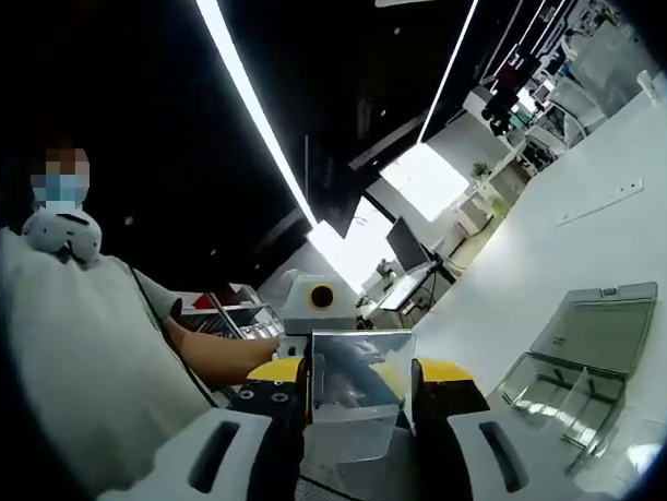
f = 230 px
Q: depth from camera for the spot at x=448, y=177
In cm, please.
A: Depth: 450.4 cm.
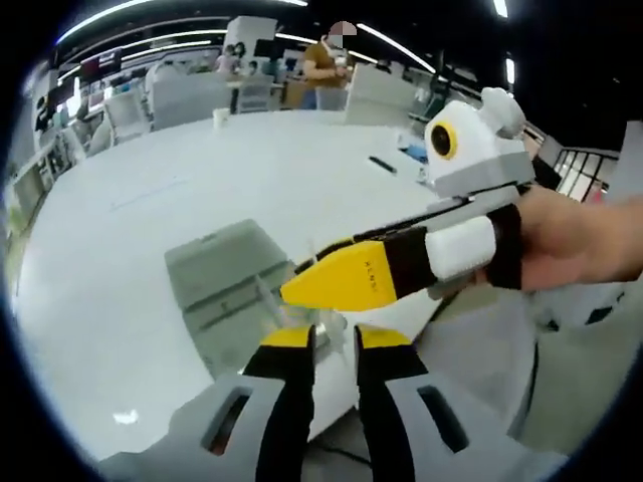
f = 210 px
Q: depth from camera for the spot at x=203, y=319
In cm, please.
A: Depth: 21.8 cm.
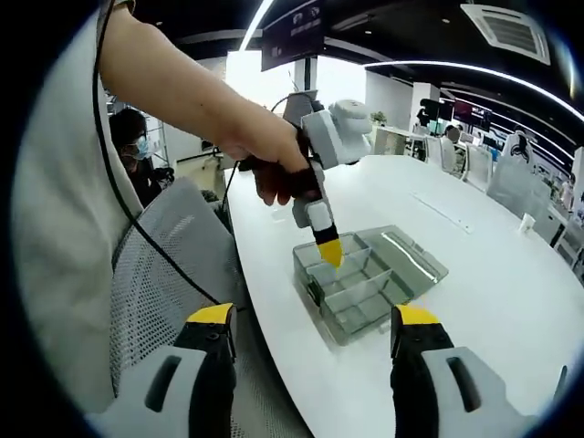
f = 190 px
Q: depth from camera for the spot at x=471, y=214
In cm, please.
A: Depth: 51.2 cm.
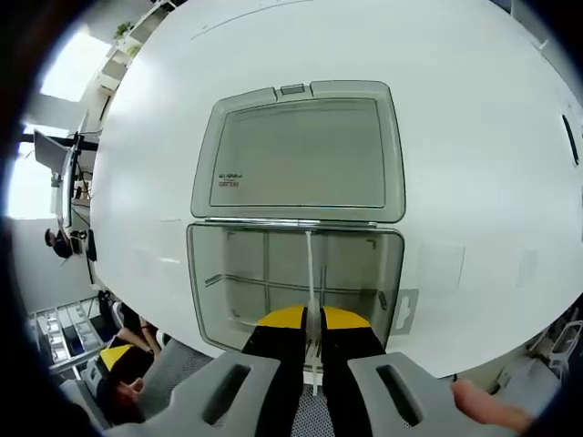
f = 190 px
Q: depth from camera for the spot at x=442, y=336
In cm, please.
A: Depth: 13.9 cm.
